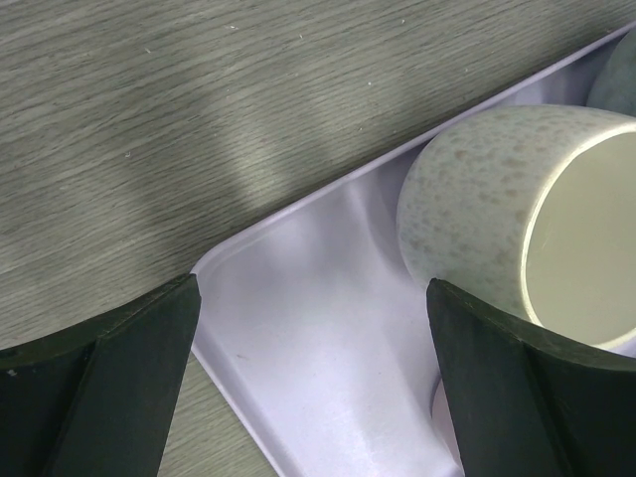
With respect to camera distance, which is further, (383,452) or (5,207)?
(383,452)

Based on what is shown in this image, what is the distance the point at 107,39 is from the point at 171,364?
0.414 ft

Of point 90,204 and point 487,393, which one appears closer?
point 487,393

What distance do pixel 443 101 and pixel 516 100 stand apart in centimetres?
4.4

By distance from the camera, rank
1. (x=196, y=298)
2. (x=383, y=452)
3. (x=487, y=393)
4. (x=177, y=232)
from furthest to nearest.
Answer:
1. (x=383, y=452)
2. (x=177, y=232)
3. (x=196, y=298)
4. (x=487, y=393)

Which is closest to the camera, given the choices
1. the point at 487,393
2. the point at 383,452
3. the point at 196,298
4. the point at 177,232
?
the point at 487,393

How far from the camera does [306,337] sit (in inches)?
7.87

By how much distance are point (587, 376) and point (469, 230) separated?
0.073m

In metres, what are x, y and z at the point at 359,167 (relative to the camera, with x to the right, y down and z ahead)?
(0.020, -0.035, 0.189)

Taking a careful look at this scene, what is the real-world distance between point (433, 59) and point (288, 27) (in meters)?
0.073

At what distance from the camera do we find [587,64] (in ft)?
0.702

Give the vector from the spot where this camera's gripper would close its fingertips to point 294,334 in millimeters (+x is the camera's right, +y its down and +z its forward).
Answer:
(-10, 31, 48)

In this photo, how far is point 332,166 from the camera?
18.6cm

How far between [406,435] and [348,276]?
0.366ft

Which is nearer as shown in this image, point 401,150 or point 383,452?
point 401,150

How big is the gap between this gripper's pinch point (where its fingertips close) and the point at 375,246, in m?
0.061

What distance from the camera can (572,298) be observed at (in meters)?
0.165

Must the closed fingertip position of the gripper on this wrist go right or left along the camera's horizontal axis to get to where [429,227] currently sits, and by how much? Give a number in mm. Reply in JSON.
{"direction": "right", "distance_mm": 44}

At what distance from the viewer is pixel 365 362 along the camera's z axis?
213 mm

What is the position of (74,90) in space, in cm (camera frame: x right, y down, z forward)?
(-9.6, -5.9, 15.1)

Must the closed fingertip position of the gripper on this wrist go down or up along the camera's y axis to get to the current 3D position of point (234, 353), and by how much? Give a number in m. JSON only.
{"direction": "down", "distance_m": 0.039}

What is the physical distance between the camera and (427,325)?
0.219 metres

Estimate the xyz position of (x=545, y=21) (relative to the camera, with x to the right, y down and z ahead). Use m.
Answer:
(0.119, -0.115, 0.201)

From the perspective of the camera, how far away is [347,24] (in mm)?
174

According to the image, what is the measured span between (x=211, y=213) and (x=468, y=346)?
12.0cm

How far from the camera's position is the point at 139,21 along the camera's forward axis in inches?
5.98

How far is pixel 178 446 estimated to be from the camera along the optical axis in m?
0.194
